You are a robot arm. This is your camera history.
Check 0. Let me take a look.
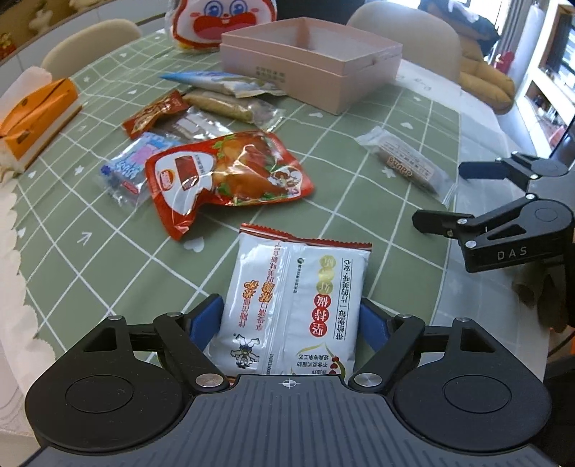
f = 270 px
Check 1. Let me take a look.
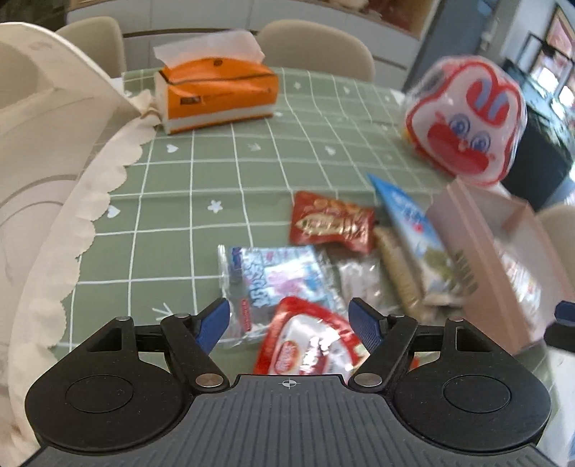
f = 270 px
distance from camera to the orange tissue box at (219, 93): 285 mm
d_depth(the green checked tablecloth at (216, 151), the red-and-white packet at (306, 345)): 129 mm
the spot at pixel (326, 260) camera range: 218 mm
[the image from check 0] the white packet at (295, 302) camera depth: 135 mm
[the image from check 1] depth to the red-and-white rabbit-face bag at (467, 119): 309 mm
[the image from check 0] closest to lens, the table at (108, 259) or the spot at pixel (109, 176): the table at (108, 259)
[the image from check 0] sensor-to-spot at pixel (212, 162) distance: 199 mm
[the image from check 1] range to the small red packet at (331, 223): 234 mm
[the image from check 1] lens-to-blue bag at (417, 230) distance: 230 mm
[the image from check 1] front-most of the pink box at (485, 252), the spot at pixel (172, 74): the pink box at (485, 252)
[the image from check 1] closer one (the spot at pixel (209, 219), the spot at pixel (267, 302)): the spot at pixel (267, 302)
